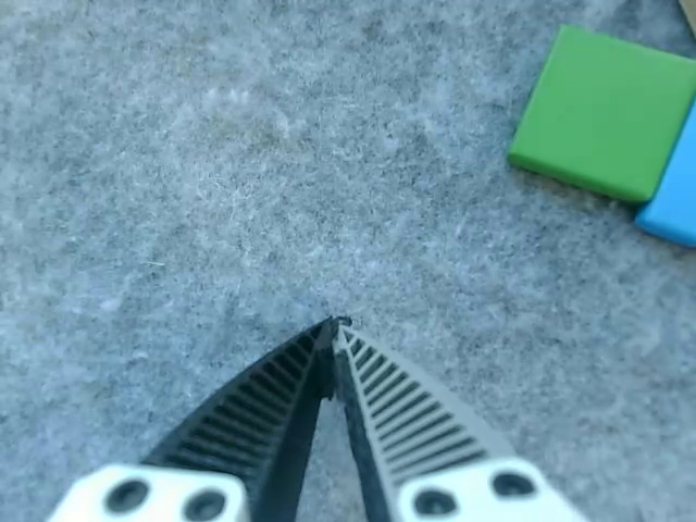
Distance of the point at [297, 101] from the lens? around 0.140 m
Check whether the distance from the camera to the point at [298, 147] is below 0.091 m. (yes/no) no
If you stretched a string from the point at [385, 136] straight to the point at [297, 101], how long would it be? around 0.027 m
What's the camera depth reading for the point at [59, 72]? around 0.152 m
